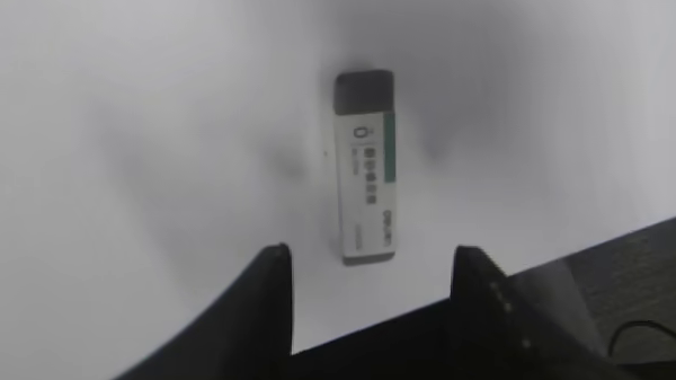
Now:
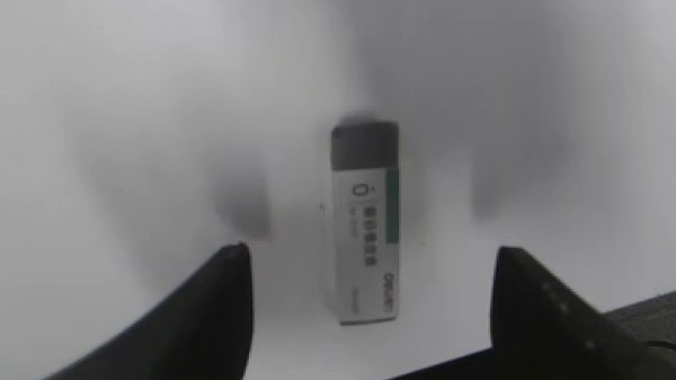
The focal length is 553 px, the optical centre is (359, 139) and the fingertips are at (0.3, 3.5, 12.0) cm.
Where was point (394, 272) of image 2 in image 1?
[392, 209]
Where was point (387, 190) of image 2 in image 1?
[384, 132]
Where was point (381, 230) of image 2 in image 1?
[380, 170]
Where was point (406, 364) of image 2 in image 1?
[400, 302]
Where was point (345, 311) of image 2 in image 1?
[350, 247]
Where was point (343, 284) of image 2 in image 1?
[347, 222]
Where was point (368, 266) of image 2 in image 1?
[369, 204]
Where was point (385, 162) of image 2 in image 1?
[383, 107]
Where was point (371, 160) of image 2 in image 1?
[370, 105]
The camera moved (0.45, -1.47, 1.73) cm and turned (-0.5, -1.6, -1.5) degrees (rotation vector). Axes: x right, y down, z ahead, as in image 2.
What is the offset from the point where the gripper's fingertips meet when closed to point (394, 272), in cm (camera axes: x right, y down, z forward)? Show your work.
Same point in image 1: (392, 209)
Lens distortion: small
Without the rotation = (392, 209) rotated by (0.5, 1.6, 1.5) degrees = (406, 205)
Parallax in y = 205 - 272 = -67 px
Pixels from centre = 205 - 139 = 66 px
Depth = (focal length × move down - pixels from centre × move ahead) / parallax = (553 × (-1.47) - 66 × 1.73) / (-67) = (-812.91 - 114.18) / (-67) = -927.09 / (-67) = 13.8 cm
Right of the camera = (x - centre x) × depth / focal length = (394 - 359) × 13.8 / 553 = 0.9 cm
Down from the camera = (y - centre y) × depth / focal length = (272 - 139) × 13.8 / 553 = 3.3 cm
From the fingertips = (right, down, depth) - fingertips = (0.9, 3.3, 13.8) - (0.3, 3.5, 12.0) = (0.6, -0.2, 1.8) cm
Would closing now pinch that exact spot? no
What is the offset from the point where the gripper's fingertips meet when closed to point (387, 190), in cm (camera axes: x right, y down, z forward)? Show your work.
Same point in image 1: (384, 132)
Lens distortion: small
Without the rotation = (384, 132) rotated by (0.5, 1.6, 1.5) degrees = (400, 128)
Parallax in y = 128 - 190 = -62 px
Pixels from centre = 128 - 139 = -11 px
Depth = (focal length × move down - pixels from centre × move ahead) / parallax = (553 × (-1.47) - (-11) × 1.73) / (-62) = (-812.91 - (-19.03)) / (-62) = -793.88 / (-62) = 12.8 cm
Right of the camera = (x - centre x) × depth / focal length = (387 - 359) × 12.8 / 553 = 0.6 cm
Down from the camera = (y - centre y) × depth / focal length = (190 - 139) × 12.8 / 553 = 1.2 cm
From the fingertips = (right, down, depth) - fingertips = (0.6, 1.2, 12.8) - (0.3, 3.5, 12.0) = (0.3, -2.3, 0.8) cm
Would closing now pinch that exact spot? no
